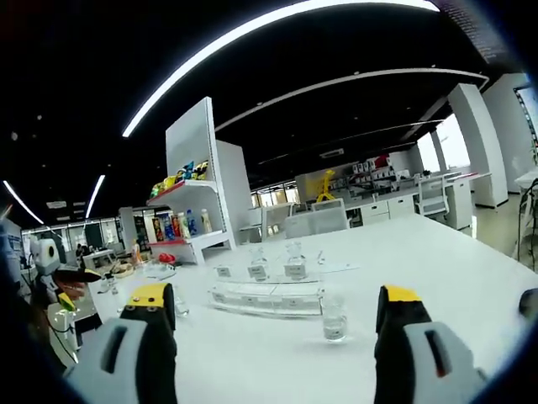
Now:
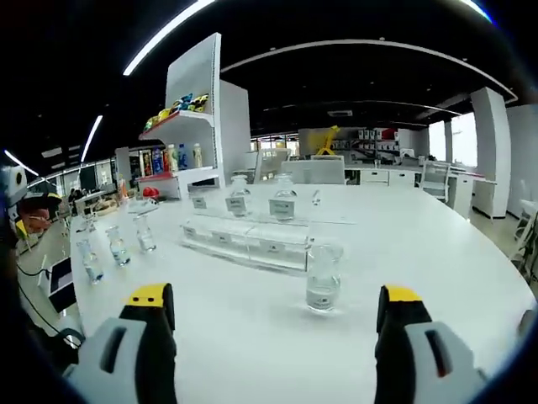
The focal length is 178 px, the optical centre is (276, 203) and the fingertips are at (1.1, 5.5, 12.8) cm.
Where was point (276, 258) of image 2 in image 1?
[297, 309]
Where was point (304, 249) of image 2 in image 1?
[318, 299]
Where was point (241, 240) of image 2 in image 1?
[266, 299]
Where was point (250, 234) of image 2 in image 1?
[273, 294]
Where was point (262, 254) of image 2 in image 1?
[285, 308]
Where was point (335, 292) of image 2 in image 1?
[345, 325]
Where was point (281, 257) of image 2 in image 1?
[300, 307]
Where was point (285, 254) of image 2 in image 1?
[303, 305]
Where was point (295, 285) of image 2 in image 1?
[314, 326]
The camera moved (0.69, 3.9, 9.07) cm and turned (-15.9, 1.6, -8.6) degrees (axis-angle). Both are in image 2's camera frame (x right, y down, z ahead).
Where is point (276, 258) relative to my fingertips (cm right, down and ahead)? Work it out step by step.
In image 1: (297, 309)
Lens distortion: too large to triangulate
Depth ≈ 31.0 cm
Right of the camera ≈ 0.1 cm
Down from the camera ≈ 10.0 cm
From the fingertips = (right, down, depth) − fingertips = (0.1, 10.0, 31.0) − (1.1, 5.5, 12.8) = (-1.0, 4.5, 18.2) cm
Would closing now pinch that exact spot? no
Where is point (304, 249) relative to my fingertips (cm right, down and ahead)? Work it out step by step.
In image 1: (318, 299)
Lens distortion: too large to triangulate
Depth ≈ 29.8 cm
Right of the camera ≈ 4.9 cm
Down from the camera ≈ 8.0 cm
From the fingertips = (right, down, depth) − fingertips = (4.9, 8.0, 29.8) − (1.1, 5.5, 12.8) = (3.8, 2.5, 17.0) cm
Would closing now pinch that exact spot? no
